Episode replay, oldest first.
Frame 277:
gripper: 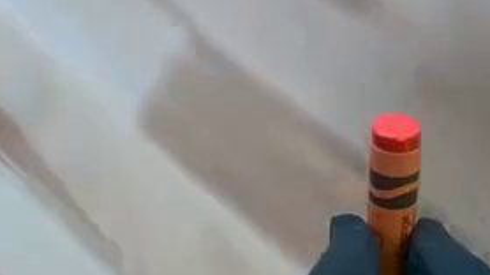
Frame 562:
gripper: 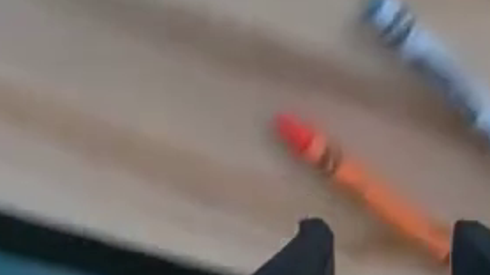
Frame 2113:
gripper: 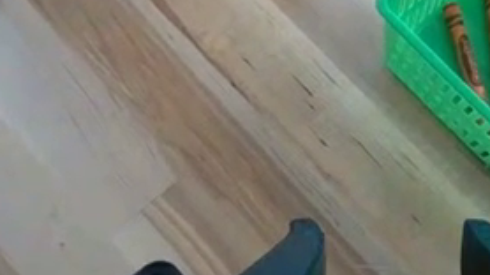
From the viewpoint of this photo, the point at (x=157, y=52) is 0.290m away.
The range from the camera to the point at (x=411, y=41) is 0.230m.
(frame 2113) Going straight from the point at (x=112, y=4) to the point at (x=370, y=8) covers 0.131m.
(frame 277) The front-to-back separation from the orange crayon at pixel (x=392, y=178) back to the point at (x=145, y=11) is 0.112m.
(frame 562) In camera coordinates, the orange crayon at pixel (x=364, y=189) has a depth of 0.191m.
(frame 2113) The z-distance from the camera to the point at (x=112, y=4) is 0.297m.
